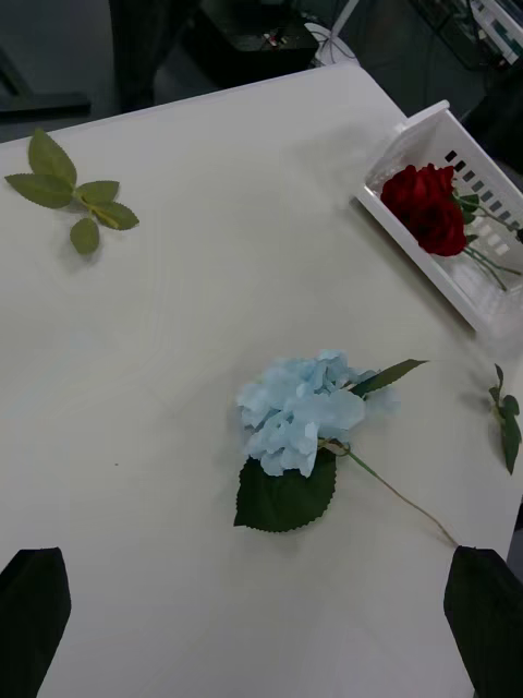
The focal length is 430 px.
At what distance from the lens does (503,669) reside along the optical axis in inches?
3.27

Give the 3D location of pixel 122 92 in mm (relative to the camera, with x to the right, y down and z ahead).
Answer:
(-551, -1038, 1705)

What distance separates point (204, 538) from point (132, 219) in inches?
12.89

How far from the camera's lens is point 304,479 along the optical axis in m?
0.383

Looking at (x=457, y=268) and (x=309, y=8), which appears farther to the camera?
(x=309, y=8)

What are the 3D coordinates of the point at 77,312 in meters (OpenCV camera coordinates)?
(-0.165, -0.034, 0.389)

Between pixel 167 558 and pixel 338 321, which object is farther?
pixel 338 321

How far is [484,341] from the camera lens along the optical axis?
706 mm

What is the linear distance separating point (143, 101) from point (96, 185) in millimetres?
1595

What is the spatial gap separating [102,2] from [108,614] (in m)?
2.463

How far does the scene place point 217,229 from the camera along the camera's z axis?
0.517 metres

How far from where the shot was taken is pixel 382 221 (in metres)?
0.662

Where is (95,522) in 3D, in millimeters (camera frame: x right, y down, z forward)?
(-126, 133, 326)

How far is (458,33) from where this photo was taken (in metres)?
3.549

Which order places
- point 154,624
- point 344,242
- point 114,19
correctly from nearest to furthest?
point 154,624
point 344,242
point 114,19

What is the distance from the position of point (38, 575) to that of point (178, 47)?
252.5 cm

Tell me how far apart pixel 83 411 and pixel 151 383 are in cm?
6.5

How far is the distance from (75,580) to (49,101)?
1.666 meters

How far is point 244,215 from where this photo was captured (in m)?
0.551

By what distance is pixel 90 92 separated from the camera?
165.2 cm

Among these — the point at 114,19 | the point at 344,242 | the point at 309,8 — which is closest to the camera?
the point at 344,242

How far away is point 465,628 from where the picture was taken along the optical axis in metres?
0.096

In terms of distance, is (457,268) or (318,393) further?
(457,268)
